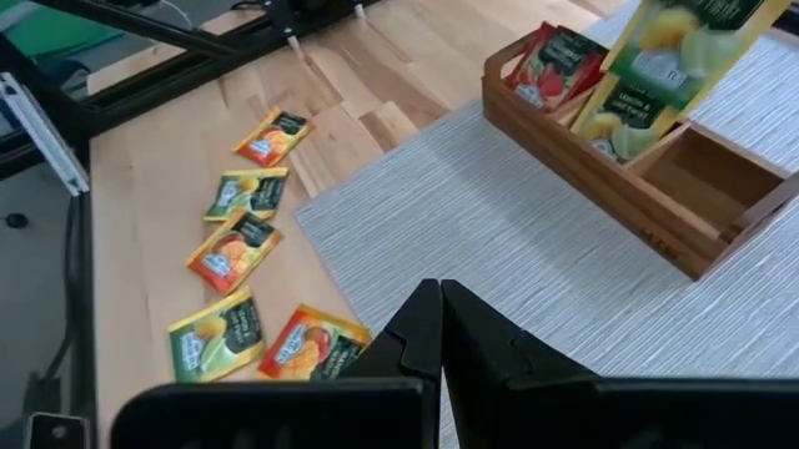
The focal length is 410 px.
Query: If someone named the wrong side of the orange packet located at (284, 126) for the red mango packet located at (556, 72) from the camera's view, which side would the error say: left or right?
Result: left
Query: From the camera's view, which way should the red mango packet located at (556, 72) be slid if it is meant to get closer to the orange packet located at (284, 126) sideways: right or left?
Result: left
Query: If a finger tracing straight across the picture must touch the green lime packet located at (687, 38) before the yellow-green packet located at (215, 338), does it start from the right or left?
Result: right
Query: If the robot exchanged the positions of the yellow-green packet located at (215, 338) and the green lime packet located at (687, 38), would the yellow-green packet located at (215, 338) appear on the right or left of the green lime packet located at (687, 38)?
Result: right
